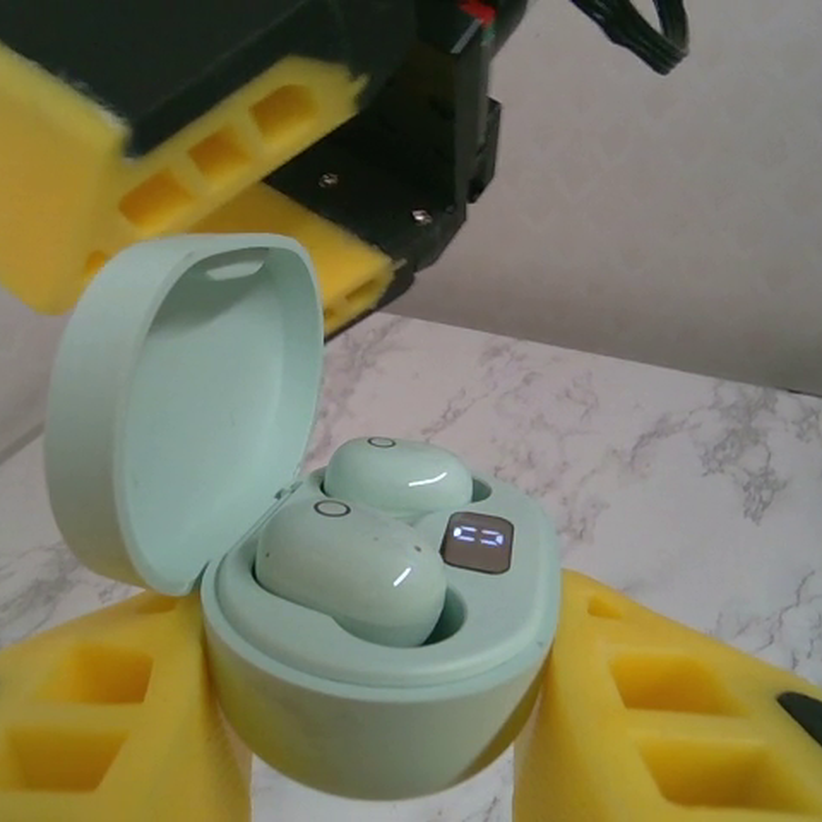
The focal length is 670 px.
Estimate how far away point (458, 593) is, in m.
0.070
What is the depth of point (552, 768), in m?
0.063
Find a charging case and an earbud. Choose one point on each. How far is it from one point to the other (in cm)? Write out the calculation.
Charging case: at (185, 377), depth ≈ 8.2 cm
Earbud: at (350, 564), depth ≈ 6.7 cm
Difference in the image plane ≈ 2.8 cm
Depth difference = 8.2 - 6.7 = 1.5 cm
Straight-line distance = √(difference in the image plane² + depth difference²) = √(2.8² + 1.5²) = 3.2 cm
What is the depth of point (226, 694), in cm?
6.6
